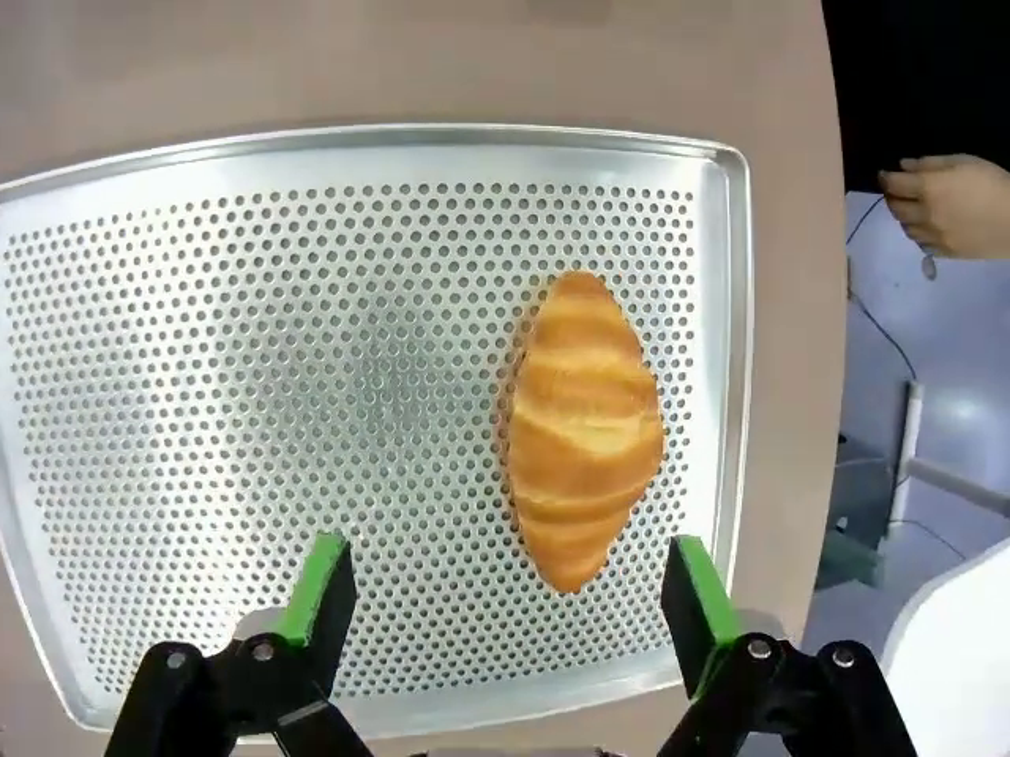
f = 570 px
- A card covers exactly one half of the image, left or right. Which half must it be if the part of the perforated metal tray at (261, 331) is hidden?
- left
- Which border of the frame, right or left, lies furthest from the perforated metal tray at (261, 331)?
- right
